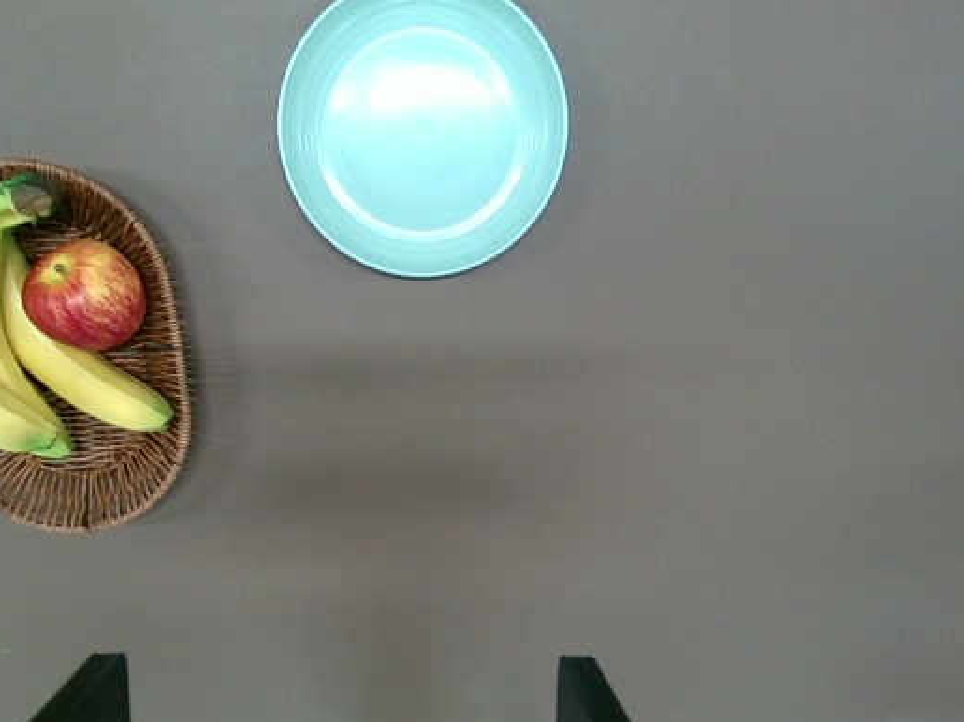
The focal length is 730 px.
**The plate at column 425, row 107 right of the gripper? (Y/N)**
Y

**Gripper vs the plate at column 425, row 107 in the camera picture: move up or move down to point straight at it?**
Up

**In gripper-forward terms, how far away is the plate at column 425, row 107 from the tips? In mm, please.**
366 millimetres

